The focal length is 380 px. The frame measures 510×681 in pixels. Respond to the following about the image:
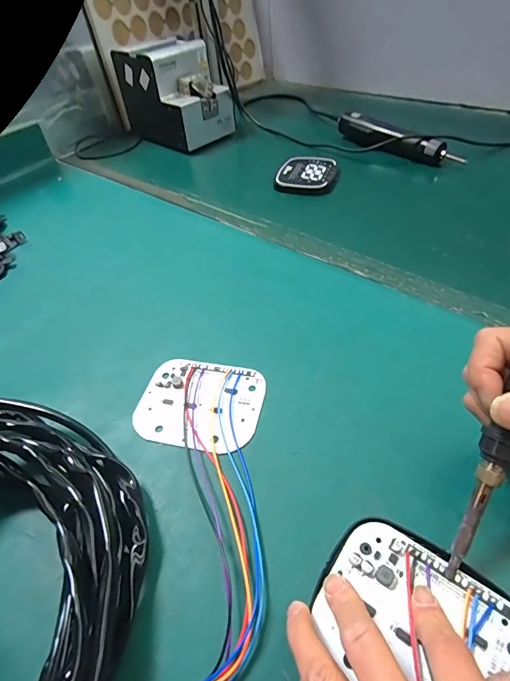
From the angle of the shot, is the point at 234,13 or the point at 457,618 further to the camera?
the point at 234,13

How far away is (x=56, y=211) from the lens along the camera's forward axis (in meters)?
0.607

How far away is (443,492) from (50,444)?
272 mm

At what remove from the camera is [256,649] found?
209mm

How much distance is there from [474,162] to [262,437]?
1.829 ft

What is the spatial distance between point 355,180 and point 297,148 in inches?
6.18

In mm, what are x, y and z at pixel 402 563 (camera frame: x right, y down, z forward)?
(87, 131, 225)

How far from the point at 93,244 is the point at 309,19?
0.817 meters

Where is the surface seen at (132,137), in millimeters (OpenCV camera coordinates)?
(-254, -421, 795)

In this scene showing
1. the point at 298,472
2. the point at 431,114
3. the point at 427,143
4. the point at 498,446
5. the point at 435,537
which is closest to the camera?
the point at 498,446

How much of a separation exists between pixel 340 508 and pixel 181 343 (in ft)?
0.688

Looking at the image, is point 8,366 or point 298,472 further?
point 8,366

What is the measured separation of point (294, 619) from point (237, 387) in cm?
17.1

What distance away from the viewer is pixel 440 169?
0.608 meters

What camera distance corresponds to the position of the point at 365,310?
1.232ft

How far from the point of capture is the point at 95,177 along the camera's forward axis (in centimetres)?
67.6

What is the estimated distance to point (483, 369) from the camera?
209 mm

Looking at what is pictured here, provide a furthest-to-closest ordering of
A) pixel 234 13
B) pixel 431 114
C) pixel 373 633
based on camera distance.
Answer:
pixel 234 13 → pixel 431 114 → pixel 373 633

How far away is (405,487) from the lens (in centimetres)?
26.6

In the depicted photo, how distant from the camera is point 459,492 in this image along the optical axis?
25.9 cm

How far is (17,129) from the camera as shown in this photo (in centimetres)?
67.7

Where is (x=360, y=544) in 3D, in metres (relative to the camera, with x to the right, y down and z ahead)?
(0.065, 0.125, 0.235)

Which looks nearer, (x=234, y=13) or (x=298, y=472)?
(x=298, y=472)
